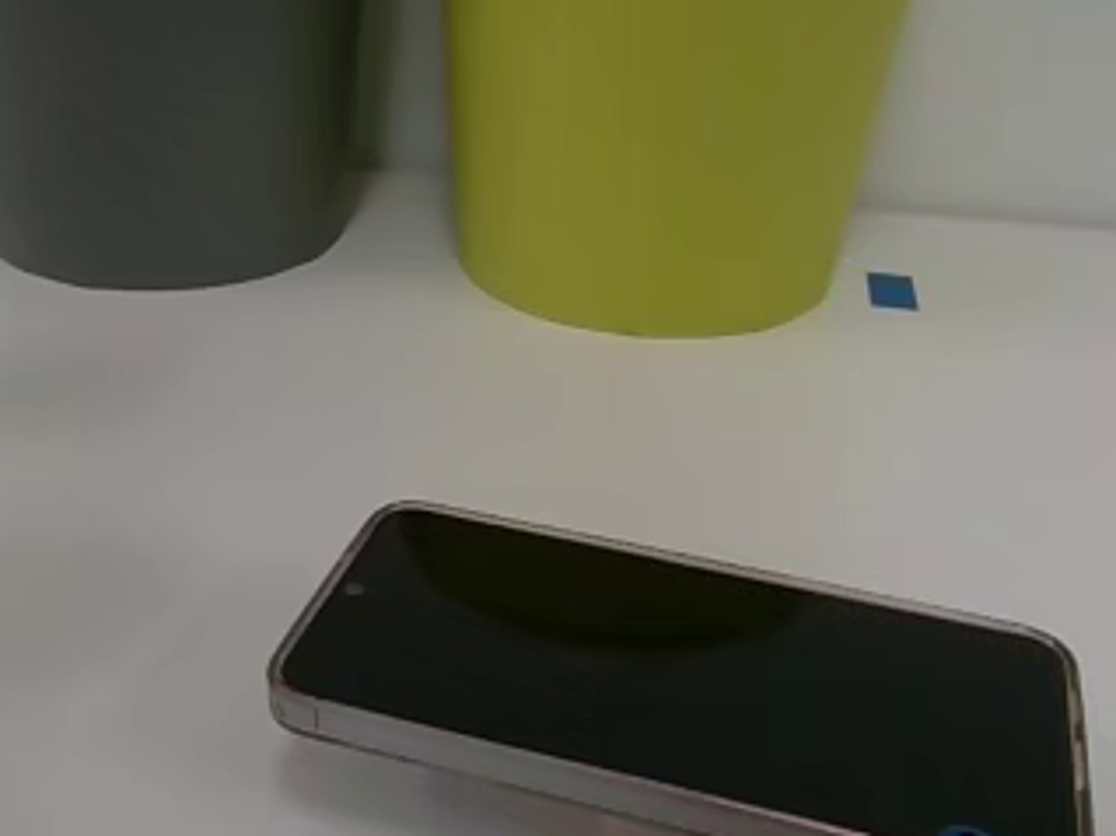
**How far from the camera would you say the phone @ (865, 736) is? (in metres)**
approximately 0.273 m

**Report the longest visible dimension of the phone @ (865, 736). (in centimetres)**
approximately 16.1 cm

